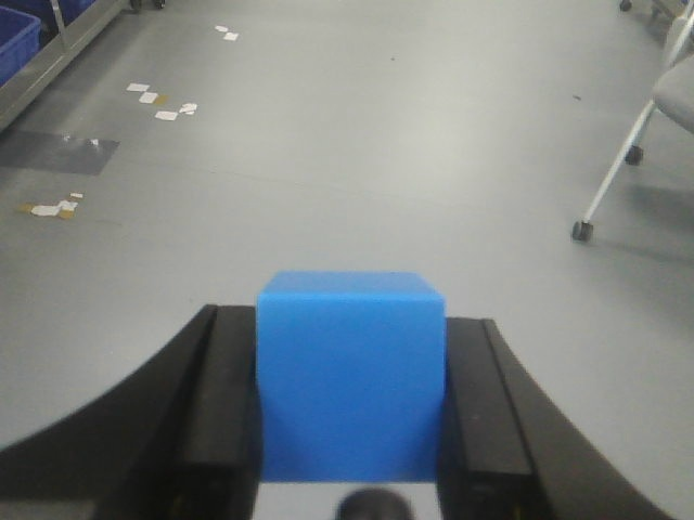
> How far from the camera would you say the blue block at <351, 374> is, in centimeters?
11.5 cm
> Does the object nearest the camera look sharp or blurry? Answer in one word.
Blurry
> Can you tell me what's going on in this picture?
A dark two-fingered gripper holds a blue block above a grey floor with some scraps of tape or paper stuck to it, with part of a blue container at the upper left and thin legs of some furniture at the right.
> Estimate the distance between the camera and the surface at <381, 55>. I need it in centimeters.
228.1 cm
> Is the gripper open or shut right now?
It is partly open, with its fingers closed around a blue block.
